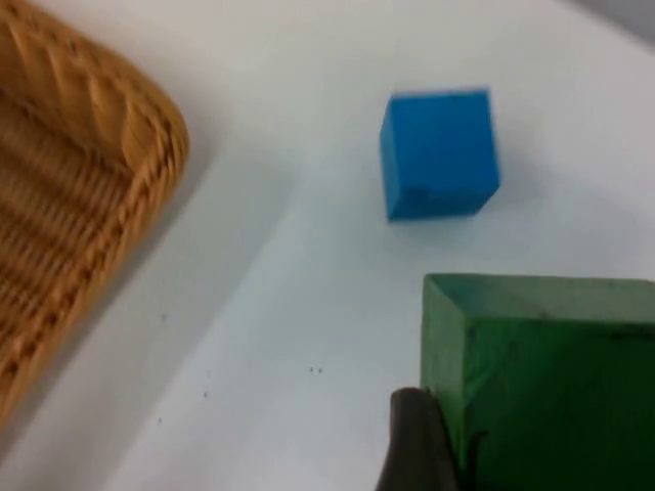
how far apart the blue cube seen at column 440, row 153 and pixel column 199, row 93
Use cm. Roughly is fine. Best guess: 15 cm.
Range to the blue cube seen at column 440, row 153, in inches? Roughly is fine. Around 12 in.
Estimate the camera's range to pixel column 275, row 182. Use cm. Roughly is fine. Close to 35 cm.
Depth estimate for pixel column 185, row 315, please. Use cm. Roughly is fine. It's about 33 cm away.
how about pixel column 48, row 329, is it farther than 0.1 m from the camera Yes
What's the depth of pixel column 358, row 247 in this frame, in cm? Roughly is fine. Roughly 34 cm from the viewpoint.
